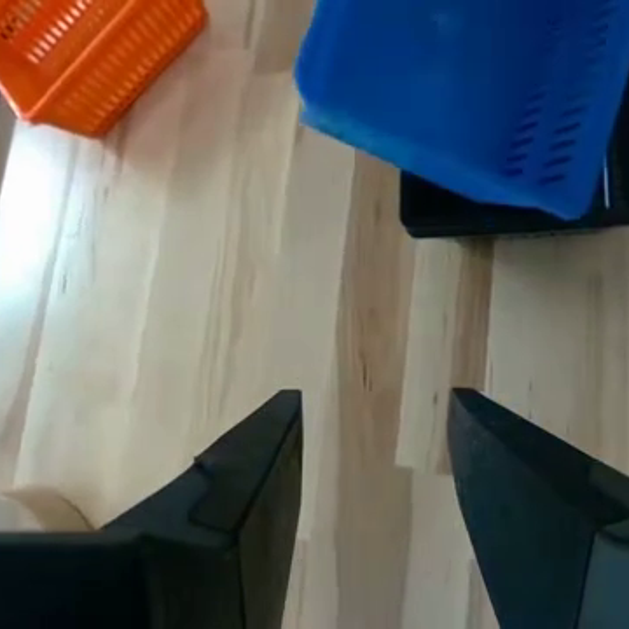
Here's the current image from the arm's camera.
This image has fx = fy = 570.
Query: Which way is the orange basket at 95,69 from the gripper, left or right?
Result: Going by the photo, left.
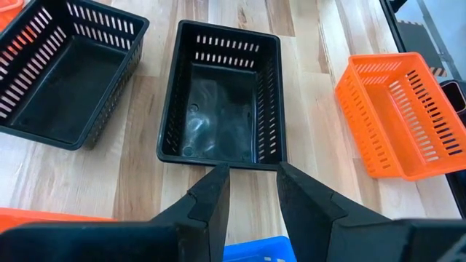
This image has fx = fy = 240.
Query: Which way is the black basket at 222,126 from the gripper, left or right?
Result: Going by the photo, left.
